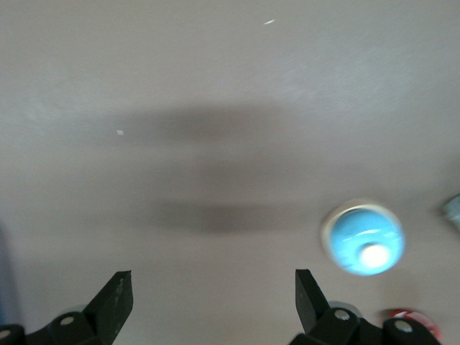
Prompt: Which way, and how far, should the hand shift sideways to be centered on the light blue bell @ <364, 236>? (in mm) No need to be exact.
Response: 119 mm right

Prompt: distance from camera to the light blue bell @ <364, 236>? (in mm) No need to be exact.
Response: 225 mm

